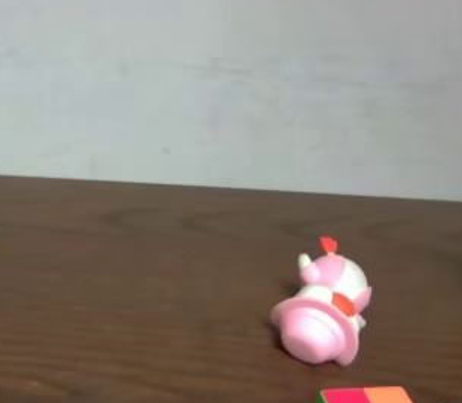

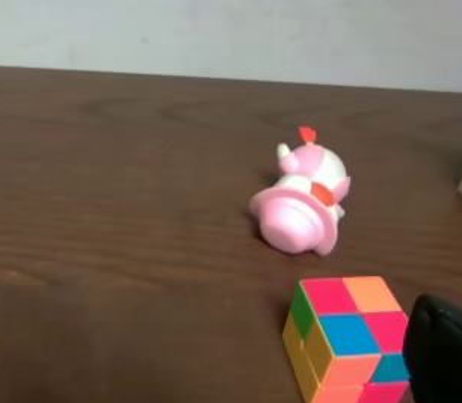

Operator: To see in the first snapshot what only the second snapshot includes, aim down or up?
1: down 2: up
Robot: 1
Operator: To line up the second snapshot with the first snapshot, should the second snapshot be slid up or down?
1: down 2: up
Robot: 1
